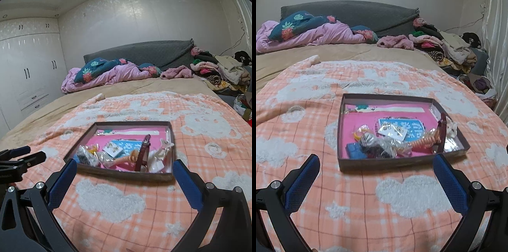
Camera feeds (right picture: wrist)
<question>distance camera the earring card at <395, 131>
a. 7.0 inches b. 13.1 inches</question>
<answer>b.</answer>
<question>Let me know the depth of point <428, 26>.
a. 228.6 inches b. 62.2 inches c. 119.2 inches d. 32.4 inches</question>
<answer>b.</answer>
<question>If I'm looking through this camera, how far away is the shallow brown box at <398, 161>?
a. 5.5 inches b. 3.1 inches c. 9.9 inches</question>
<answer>c.</answer>
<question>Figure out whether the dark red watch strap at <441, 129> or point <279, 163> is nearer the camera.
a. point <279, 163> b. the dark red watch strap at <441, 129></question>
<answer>a.</answer>
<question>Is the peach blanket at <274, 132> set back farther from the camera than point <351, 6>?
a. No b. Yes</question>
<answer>a.</answer>
